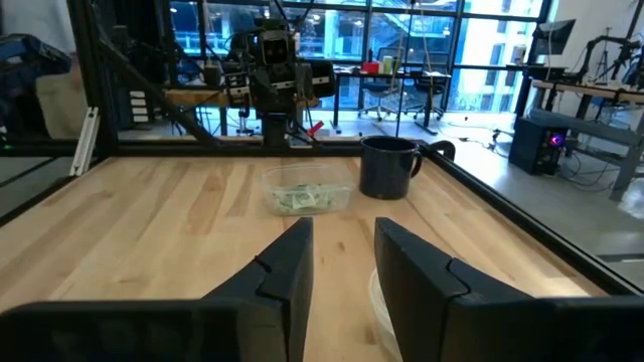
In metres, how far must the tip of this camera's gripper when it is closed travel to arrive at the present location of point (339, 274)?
0.276

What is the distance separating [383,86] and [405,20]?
2.719ft

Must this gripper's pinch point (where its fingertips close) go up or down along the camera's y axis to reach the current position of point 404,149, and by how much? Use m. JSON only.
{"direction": "up", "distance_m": 0.071}

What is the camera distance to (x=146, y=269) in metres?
0.361

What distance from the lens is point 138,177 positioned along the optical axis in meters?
0.611

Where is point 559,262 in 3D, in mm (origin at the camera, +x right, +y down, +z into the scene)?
(299, 105, 404)

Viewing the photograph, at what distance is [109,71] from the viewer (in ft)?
2.191

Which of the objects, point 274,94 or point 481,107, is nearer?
point 274,94

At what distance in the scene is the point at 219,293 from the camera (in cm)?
6.1

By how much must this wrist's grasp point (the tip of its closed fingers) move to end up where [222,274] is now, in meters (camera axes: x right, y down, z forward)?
(-0.118, 0.087, 0.252)

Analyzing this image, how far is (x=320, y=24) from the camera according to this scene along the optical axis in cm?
396.2

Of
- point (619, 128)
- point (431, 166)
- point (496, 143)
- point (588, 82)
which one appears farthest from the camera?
point (496, 143)

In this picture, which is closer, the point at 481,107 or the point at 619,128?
the point at 619,128

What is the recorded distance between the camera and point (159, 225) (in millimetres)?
450

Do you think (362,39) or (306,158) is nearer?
(306,158)

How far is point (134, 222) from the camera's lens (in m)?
0.456

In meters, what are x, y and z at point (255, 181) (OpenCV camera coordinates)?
(-0.121, 0.005, 0.612)

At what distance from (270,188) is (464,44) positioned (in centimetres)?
459.1

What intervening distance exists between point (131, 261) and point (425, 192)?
46.9 centimetres

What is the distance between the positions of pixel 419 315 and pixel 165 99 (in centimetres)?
76.5

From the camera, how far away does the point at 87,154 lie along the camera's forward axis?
24.86 inches

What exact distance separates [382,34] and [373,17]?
0.750ft

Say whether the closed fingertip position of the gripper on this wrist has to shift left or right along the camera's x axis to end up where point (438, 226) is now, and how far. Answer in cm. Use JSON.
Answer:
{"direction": "right", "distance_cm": 16.2}

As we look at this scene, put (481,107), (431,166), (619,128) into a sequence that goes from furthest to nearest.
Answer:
(481,107) > (619,128) > (431,166)

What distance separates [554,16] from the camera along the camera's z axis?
13.013 ft

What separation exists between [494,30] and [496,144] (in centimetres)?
154.1

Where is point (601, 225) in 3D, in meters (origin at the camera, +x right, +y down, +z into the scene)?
(2.023, 0.338, 2.330)
